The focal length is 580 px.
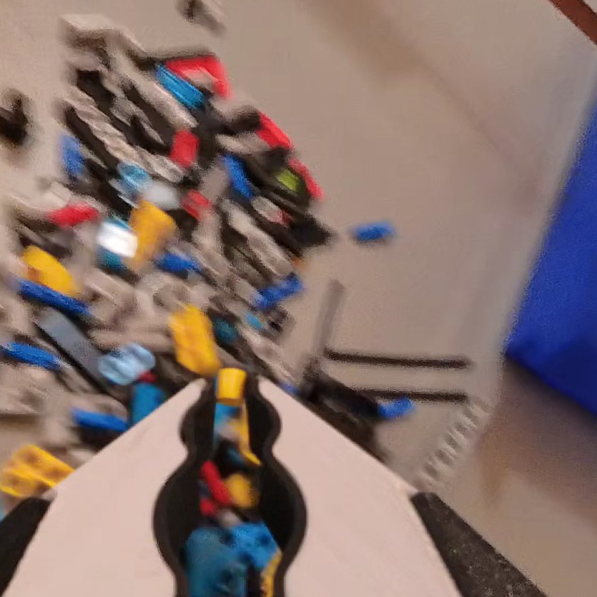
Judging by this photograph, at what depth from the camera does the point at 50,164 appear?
0.206 metres

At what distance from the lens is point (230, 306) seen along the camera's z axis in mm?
199

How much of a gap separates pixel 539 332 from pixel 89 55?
194 mm

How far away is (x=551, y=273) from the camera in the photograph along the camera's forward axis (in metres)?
0.254

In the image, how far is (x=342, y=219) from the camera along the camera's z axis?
0.246 meters

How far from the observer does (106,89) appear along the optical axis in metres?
0.222

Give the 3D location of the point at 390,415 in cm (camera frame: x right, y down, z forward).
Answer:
(3.3, 4.3, 21.0)

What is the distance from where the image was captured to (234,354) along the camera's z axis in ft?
0.631

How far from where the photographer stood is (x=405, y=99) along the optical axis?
28.8cm

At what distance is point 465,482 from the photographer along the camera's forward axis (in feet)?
0.710

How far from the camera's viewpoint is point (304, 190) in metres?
0.236

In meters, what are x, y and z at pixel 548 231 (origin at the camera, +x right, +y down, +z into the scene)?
(0.110, -0.026, 0.288)

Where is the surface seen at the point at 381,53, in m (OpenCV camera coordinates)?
(0.034, -0.102, 0.294)
